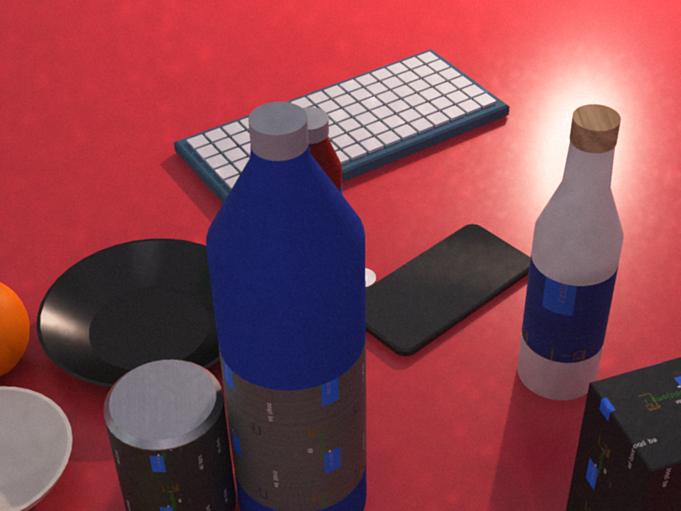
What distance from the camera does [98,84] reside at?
1.18 meters

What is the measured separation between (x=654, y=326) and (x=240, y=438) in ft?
1.22

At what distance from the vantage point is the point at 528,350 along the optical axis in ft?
2.72

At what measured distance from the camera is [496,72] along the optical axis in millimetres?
1183

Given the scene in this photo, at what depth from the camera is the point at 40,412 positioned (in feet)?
2.67

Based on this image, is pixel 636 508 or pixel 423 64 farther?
pixel 423 64

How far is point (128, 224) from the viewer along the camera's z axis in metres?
1.00

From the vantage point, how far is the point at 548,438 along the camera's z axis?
0.81 m

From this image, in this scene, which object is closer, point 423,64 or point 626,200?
point 626,200

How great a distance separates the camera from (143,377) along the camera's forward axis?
71.7 cm

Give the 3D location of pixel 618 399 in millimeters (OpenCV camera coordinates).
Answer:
(141, 73, 579)

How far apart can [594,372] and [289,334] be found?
31.2 centimetres

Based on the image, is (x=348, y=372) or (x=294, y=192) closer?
(x=294, y=192)

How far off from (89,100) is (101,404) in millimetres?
417

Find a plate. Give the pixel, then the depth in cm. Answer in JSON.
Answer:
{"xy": [130, 310], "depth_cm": 91.7}

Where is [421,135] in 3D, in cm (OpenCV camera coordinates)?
(7.6, -11.3, 107.5)

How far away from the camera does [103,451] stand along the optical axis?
81.3 centimetres

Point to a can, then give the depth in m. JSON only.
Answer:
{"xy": [170, 438], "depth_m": 0.679}

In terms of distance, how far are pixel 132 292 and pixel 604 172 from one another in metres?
0.41
